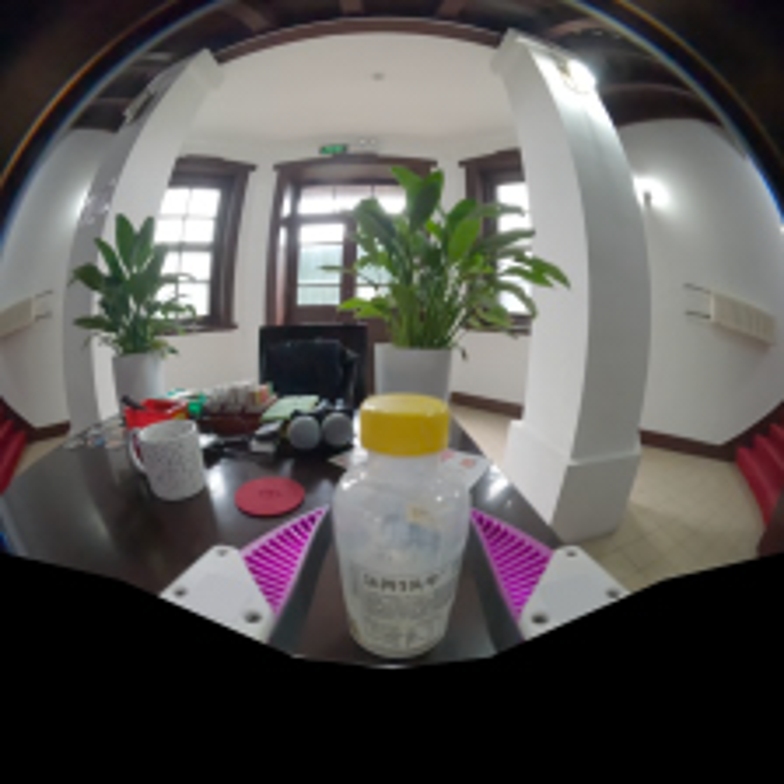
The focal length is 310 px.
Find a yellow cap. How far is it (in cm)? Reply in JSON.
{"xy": [400, 425], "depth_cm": 11.5}
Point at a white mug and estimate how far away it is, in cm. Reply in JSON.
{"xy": [173, 463], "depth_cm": 28.2}
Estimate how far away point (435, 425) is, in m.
0.117
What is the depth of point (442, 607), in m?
0.133
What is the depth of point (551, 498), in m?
1.069
